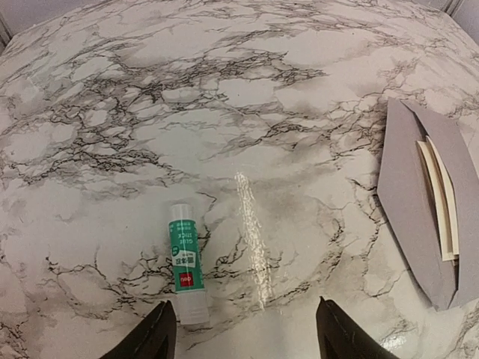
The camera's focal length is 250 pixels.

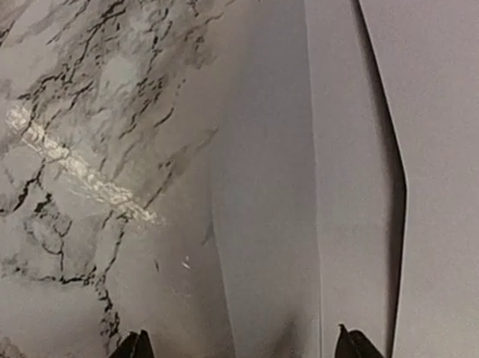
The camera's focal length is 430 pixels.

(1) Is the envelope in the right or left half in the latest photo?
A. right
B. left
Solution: A
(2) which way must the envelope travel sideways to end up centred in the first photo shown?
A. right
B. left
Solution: B
